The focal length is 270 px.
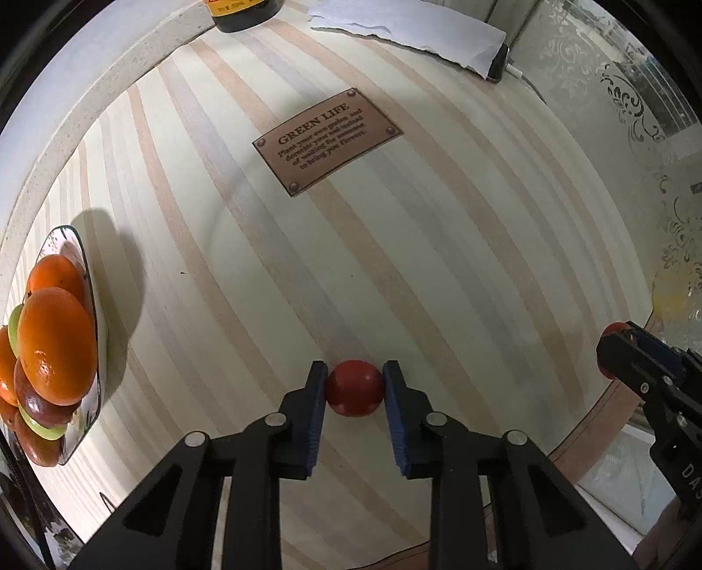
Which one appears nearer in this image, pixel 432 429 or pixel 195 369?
pixel 432 429

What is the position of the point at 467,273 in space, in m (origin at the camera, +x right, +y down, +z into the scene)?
(0.060, -0.013, 0.132)

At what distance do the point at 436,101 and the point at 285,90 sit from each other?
9.8 cm

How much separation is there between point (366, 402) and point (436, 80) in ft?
0.663

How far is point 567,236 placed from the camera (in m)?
0.132

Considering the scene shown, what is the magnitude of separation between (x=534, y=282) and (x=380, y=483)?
0.147m

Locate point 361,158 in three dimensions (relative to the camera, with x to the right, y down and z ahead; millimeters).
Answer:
(5, -75, 133)

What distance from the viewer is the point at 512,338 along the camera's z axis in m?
0.131

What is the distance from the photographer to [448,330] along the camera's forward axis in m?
0.131

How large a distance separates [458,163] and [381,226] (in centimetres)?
6.1

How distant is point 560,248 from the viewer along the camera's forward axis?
132 millimetres

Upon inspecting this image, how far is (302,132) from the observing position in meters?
0.134

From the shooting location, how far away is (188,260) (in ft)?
0.438

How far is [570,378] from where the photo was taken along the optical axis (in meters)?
0.132

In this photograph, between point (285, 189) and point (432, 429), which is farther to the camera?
point (285, 189)

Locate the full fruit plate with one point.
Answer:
(101, 351)

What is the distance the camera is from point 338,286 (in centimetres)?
13.2
